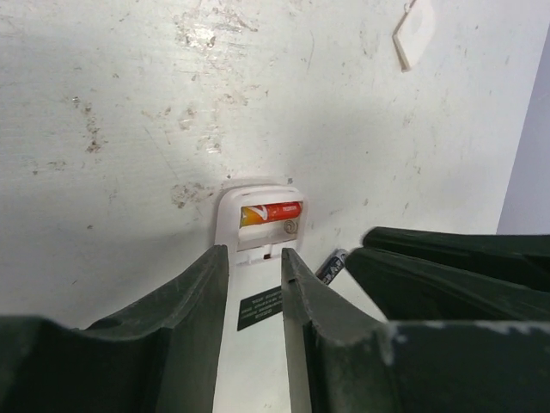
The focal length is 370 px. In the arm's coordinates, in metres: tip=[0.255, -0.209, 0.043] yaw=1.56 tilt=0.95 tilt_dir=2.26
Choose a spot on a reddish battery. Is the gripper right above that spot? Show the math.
Reddish battery: at (259, 214)
Spot straight below the gripper: (200, 229)
Gap right in the image ≈ 0.028 m
Gap up in the image ≈ 0.003 m
Image right, in the arm's axes = (cos(yaw), sin(yaw)) = (cos(1.56), sin(1.56)) = (0.011, 1.000)
Image up, in the arm's axes = (-sin(yaw), cos(yaw)) = (-1.000, 0.011)
Move = gap right × image right + gap up × image up = 0.028 × (0.011, 1.000) + 0.003 × (-1.000, 0.011) = (-0.003, 0.028) m
New position = tip + move = (0.255, -0.209) + (-0.003, 0.028) = (0.252, -0.181) m
Distance to move = √((-0.003)² + 0.028²) = 0.028 m
Lined up (within 0.02 m)? 0.028 ≥ 0.02, so no
